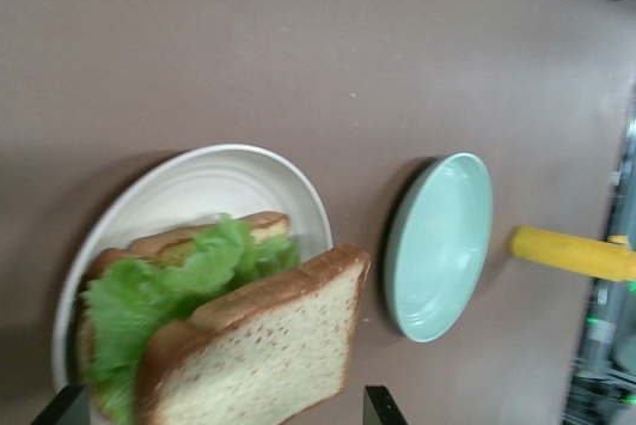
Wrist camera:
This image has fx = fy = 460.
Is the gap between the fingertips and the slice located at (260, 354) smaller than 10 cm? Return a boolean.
True

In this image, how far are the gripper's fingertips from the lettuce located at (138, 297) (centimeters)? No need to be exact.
8 cm

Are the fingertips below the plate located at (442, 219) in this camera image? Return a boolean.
True

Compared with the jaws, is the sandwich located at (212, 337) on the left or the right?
Left

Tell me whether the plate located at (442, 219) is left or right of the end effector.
Right

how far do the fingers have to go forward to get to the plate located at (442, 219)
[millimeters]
339 mm

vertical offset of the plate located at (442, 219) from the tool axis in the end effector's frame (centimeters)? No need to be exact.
Up 3 cm

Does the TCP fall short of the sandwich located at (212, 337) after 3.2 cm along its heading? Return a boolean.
True

